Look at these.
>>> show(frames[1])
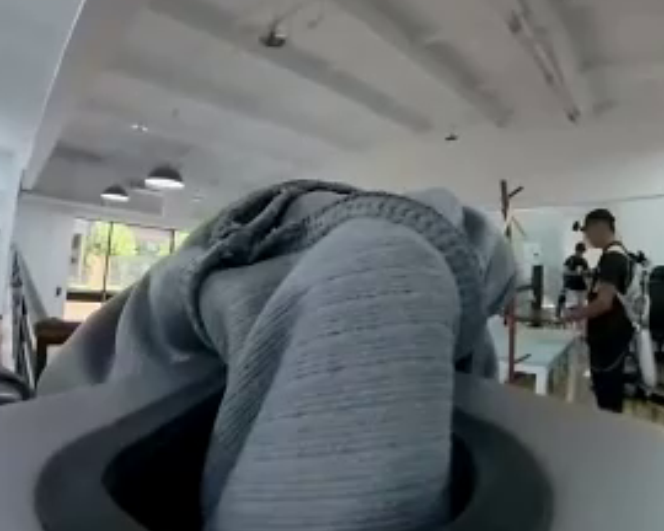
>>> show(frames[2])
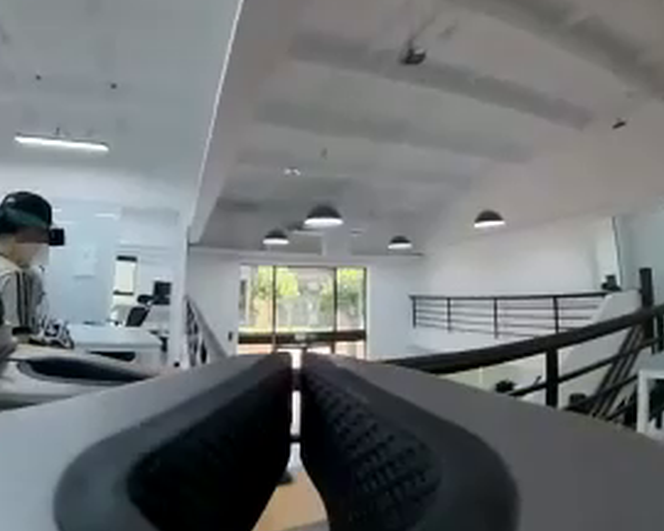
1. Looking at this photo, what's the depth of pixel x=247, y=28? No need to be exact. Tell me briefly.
Around 1.1 metres.
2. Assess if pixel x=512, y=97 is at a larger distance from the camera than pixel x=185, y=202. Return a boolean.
false
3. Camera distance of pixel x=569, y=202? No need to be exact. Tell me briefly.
Looks like 6.2 metres.
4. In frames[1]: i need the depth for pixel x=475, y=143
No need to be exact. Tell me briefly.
Maybe 6.2 metres.
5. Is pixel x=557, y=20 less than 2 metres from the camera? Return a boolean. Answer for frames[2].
false
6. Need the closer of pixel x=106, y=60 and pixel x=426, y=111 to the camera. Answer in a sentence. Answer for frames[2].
It looks like pixel x=106, y=60 is nearer.
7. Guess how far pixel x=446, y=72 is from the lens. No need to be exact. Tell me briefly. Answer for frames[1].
About 4.3 metres.
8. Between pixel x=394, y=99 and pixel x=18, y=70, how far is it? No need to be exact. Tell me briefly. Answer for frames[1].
Best guess: 6.0 metres.
